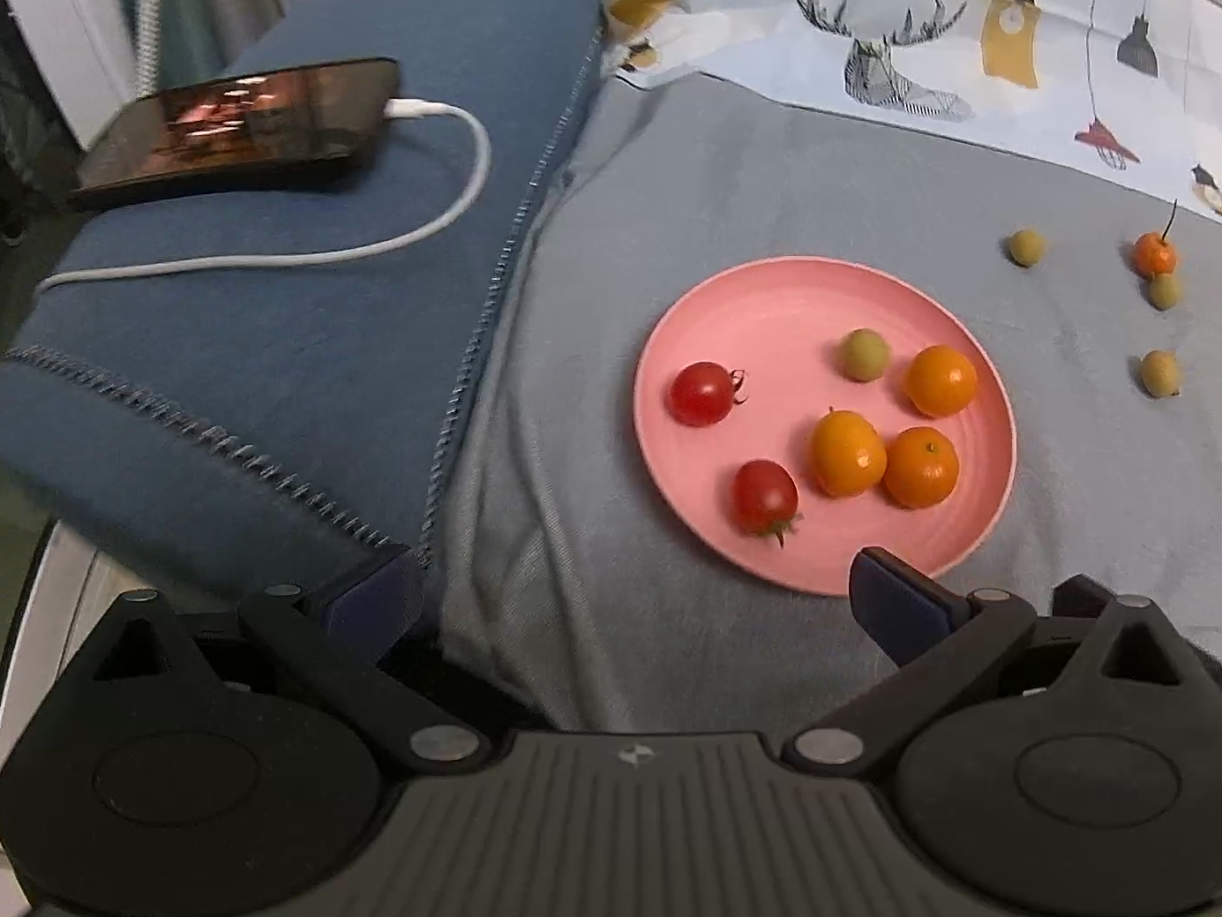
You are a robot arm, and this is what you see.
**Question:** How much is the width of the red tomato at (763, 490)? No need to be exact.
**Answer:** 30 mm

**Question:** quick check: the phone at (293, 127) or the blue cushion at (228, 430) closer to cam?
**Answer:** the blue cushion

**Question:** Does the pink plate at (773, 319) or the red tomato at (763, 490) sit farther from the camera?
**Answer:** the pink plate

